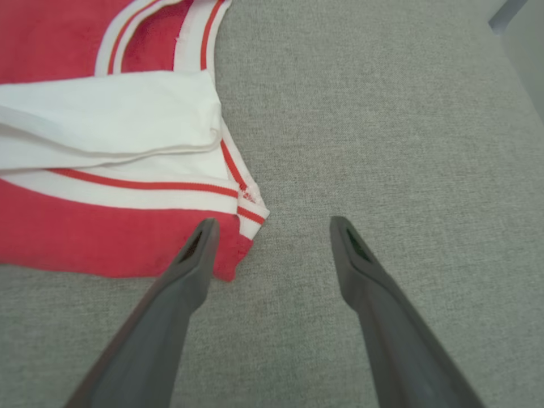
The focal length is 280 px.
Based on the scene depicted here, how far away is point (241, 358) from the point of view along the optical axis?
123 mm

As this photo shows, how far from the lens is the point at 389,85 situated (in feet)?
0.613

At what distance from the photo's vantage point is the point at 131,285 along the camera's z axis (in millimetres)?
121

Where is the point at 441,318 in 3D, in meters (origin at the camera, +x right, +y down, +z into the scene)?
(0.088, 0.060, 0.147)

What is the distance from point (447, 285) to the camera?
152mm

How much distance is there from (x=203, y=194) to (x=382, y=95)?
135 mm

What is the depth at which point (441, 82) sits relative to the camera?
0.657 feet

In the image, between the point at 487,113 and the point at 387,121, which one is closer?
the point at 387,121

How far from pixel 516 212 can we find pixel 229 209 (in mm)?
182

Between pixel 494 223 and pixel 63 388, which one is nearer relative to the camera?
pixel 63 388

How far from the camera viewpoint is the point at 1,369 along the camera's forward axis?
104 millimetres

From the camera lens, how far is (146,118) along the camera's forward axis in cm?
13.0

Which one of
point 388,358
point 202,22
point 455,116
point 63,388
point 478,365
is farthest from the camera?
point 455,116

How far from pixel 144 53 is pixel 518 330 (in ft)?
0.861

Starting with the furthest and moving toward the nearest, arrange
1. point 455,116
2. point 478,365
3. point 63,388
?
point 455,116, point 478,365, point 63,388

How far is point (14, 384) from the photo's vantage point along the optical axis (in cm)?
10.4

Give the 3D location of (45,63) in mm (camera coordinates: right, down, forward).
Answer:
(-121, -75, 140)

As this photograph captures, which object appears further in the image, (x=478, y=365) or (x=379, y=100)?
(x=379, y=100)

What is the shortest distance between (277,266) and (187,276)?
6.5cm

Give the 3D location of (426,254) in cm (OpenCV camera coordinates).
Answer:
(8.4, 2.8, 15.5)

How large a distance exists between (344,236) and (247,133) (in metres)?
0.086

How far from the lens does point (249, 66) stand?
169 millimetres

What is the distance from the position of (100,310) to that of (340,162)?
139 mm
